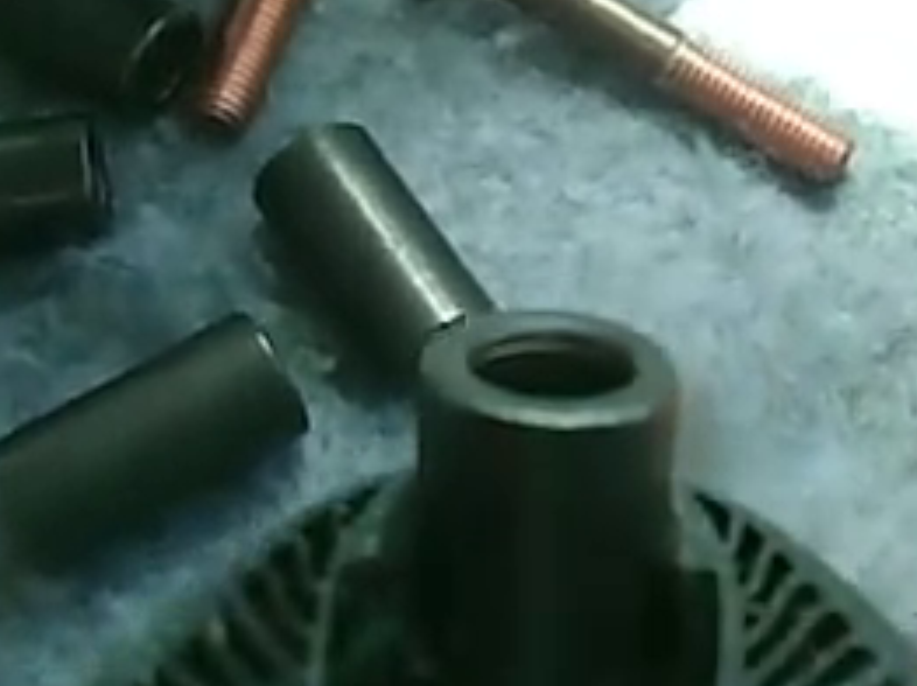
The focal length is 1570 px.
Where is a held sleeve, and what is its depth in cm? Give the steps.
Pixel: (551, 435)
Edge pixels: (409, 581), (679, 571)
Span in pixels = √((679 - 409)² + (581 - 571)²) = 270 px
True span ≈ 2.0 cm
Distance = focal length · true span / span in pixels = 1570 · 2.0 / 270 = 11.6 cm
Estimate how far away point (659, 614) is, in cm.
11.5
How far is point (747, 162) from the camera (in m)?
0.228
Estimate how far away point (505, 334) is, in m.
0.120
